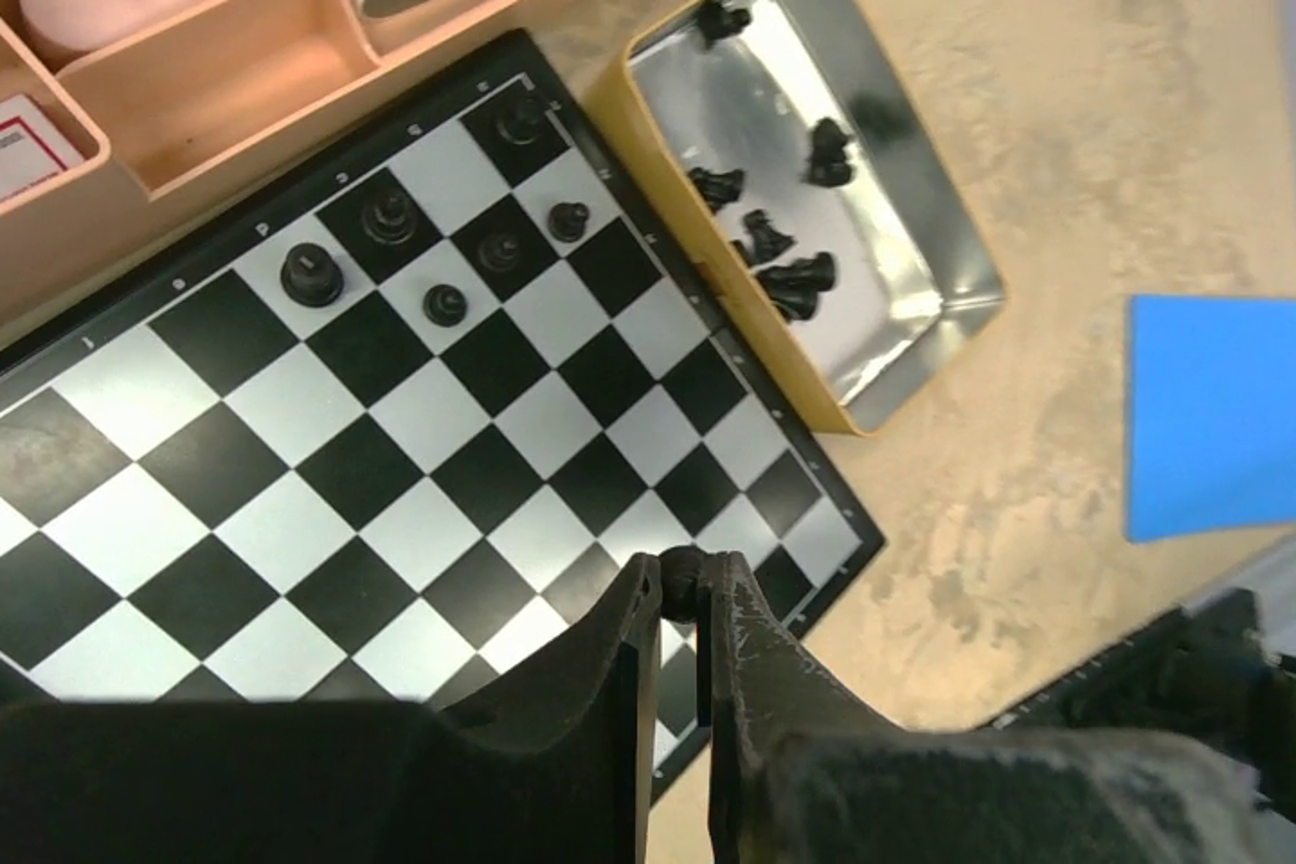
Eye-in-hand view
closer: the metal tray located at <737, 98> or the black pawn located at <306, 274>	the black pawn
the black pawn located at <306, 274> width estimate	0.7 in
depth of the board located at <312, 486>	10.7 in
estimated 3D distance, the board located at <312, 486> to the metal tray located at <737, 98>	9.6 in
